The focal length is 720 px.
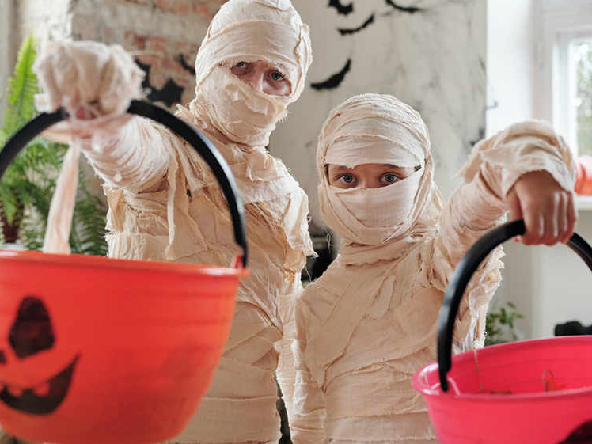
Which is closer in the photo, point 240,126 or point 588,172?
point 240,126

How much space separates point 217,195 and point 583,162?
2.51 meters

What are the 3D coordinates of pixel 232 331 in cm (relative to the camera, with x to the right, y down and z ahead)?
(-9, 16, 106)

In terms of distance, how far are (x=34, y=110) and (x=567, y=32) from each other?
7.92ft

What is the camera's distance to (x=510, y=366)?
875 millimetres

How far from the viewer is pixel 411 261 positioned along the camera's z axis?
1.12 m

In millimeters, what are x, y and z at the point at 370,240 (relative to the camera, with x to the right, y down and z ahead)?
(120, 31, 1153)

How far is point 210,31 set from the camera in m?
1.20

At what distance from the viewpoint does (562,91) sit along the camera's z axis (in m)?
3.42

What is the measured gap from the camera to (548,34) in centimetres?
340

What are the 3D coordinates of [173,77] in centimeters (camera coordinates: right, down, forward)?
(-60, -71, 355)

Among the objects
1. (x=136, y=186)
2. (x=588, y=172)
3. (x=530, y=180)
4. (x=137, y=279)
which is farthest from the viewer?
(x=588, y=172)

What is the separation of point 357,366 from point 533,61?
281 cm

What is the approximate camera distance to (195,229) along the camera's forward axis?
3.47ft

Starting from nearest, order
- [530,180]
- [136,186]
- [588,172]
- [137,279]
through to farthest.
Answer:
1. [137,279]
2. [530,180]
3. [136,186]
4. [588,172]

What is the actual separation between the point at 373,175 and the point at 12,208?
6.76 ft

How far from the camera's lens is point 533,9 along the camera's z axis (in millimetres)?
3459

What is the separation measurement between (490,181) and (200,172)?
45 centimetres

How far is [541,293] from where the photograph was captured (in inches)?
127

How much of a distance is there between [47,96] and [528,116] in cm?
309

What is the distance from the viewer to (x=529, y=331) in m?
3.25

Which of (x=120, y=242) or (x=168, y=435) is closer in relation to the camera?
(x=168, y=435)

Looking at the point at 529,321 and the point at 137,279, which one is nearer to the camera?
the point at 137,279
